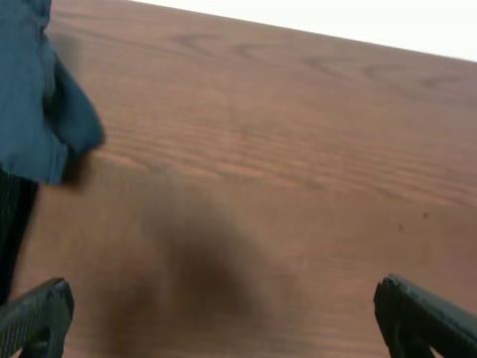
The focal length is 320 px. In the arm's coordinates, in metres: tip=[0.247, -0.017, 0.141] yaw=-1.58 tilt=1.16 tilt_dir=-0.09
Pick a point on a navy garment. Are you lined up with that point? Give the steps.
Navy garment: at (0, 112)
Going straight down, the gripper lands: below the picture
Offset right in the picture ≈ -0.132 m
Offset up in the picture ≈ 0.124 m
Picture right, in the arm's axes = (cos(yaw), sin(yaw)) = (cos(-1.58), sin(-1.58)) = (-0.009, -1.000)
Picture up, in the arm's axes = (-sin(yaw), cos(yaw)) = (1.000, -0.009)
Move = offset right × picture right + offset up × picture up = -0.132 × (-0.009, -1.000) + 0.124 × (1.000, -0.009) = (0.125, 0.131) m
Goal = tip + move = (0.247, -0.017) + (0.125, 0.131) = (0.372, 0.114) m
Length of the move = √(0.125² + 0.131²) = 0.181 m
Lined up (within 0.02 m)? 0.181 ≥ 0.02, so no
